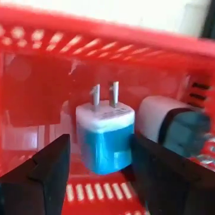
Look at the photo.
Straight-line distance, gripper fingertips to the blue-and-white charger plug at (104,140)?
0.8 centimeters
